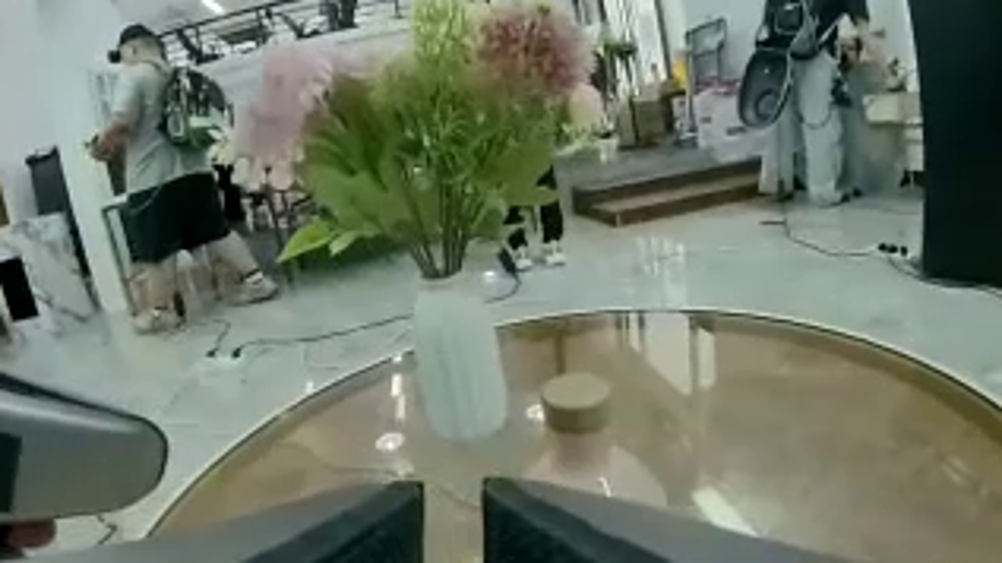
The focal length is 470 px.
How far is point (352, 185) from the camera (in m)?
0.276
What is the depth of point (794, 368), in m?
0.362
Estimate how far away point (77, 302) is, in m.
2.847
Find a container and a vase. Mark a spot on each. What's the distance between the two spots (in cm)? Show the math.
Container: at (573, 403), depth ≈ 18.4 cm
Vase: at (456, 358), depth ≈ 32.2 cm
Gap across the image ≈ 4.9 cm
Depth gap = 32.2 − 18.4 = 13.8 cm
Straight-line distance = √(gap across the image² + depth gap²) = √(4.9² + 13.8²) = 14.6 cm
